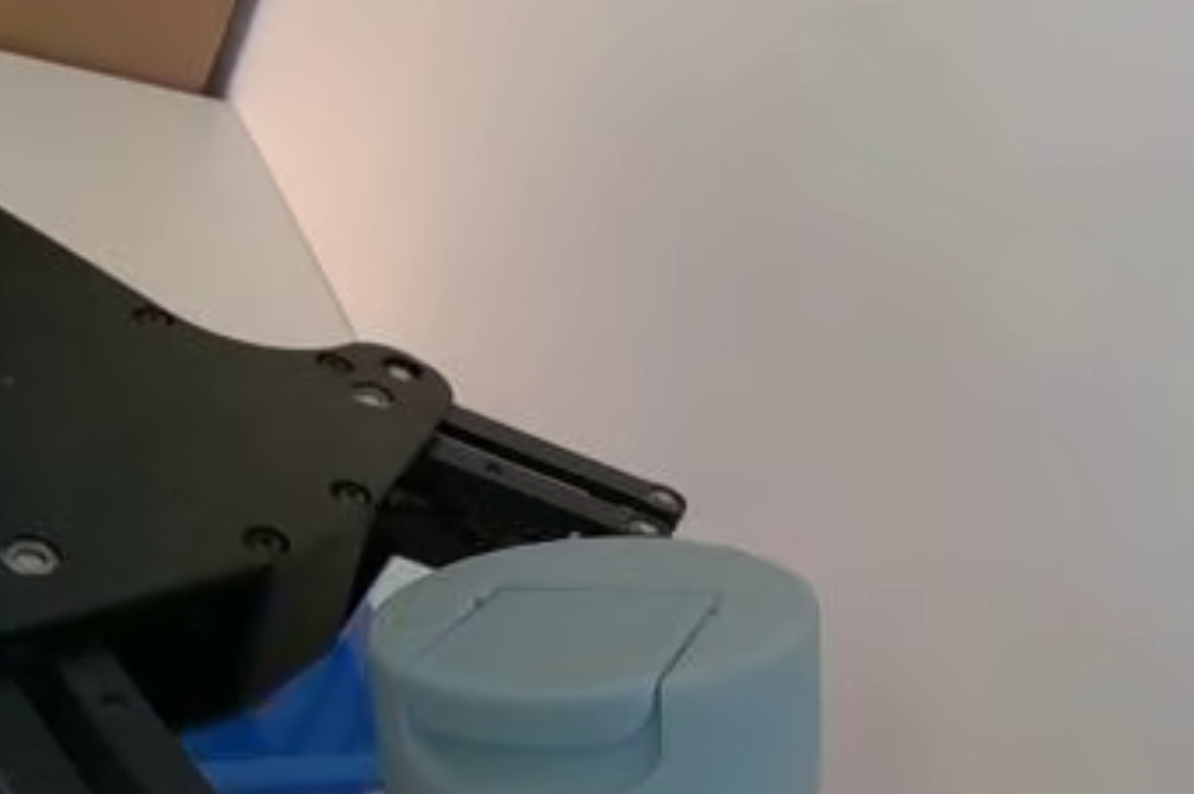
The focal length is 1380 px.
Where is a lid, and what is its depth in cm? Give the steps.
Pixel: (600, 704)
Opposite edges: (376, 713), (817, 713)
Size in the image = 817 − 376 = 441 px
Physical size ≈ 4.4 cm
Distance = focal length × physical size / size in the image = 1380 × 4.4 / 441 = 13.8 cm
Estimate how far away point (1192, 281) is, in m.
0.356
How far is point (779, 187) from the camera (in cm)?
47.2
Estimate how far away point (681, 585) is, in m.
0.143
